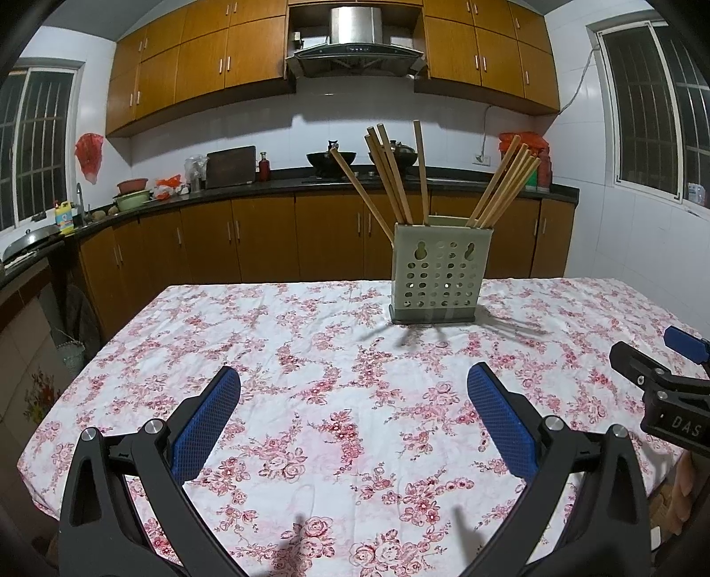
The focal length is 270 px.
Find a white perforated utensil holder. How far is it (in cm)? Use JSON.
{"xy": [439, 261], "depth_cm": 33.9}
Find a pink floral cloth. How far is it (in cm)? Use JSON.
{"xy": [356, 459], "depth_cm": 18.9}
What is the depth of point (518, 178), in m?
0.271
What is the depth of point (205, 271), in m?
1.542
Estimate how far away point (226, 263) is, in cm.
152.8
